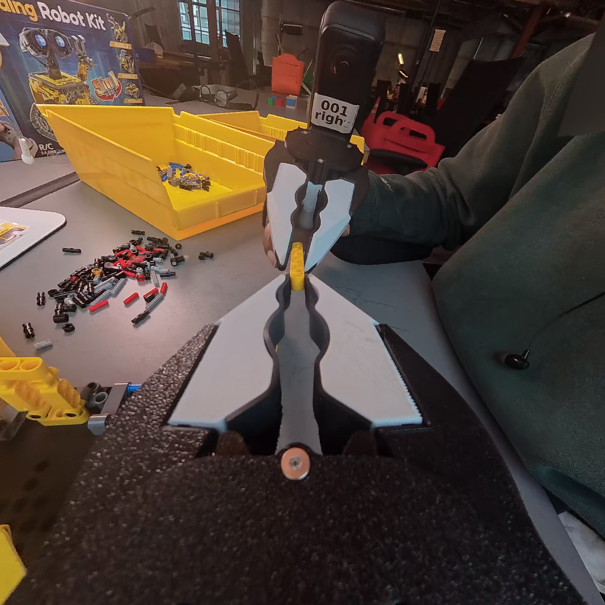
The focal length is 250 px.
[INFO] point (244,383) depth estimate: 0.074 meters
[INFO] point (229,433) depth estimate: 0.061 meters
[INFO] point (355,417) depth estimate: 0.066 meters
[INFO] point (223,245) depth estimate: 0.353 meters
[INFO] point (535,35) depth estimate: 4.262 meters
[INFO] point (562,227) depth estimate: 0.197 meters
